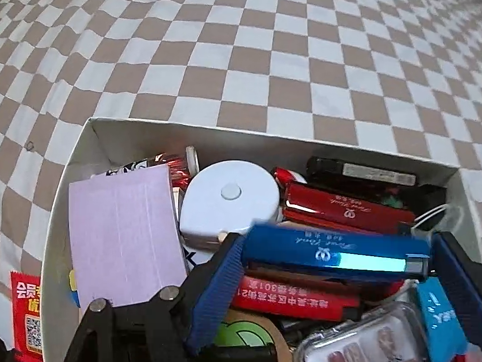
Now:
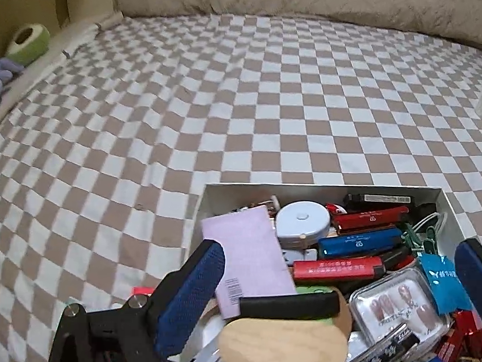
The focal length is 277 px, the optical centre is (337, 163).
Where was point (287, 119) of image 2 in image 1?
[249, 26]
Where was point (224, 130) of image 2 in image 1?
[159, 36]
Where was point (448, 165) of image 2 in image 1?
[457, 128]
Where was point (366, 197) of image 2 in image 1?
[346, 169]
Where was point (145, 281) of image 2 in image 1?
[22, 262]
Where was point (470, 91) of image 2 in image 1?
out of view
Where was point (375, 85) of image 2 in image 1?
[376, 7]
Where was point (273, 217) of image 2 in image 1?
[180, 187]
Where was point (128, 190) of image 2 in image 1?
[25, 121]
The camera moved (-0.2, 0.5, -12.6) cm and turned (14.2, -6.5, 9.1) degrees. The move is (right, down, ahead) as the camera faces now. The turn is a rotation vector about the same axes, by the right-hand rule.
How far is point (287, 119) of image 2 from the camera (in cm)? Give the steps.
Same point in image 1: (249, 26)
Lens distortion: too large to triangulate
Depth by eye ≈ 43.5 cm
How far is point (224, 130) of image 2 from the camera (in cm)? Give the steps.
Same point in image 1: (159, 36)
Lens distortion: too large to triangulate
Depth by eye ≈ 39.3 cm
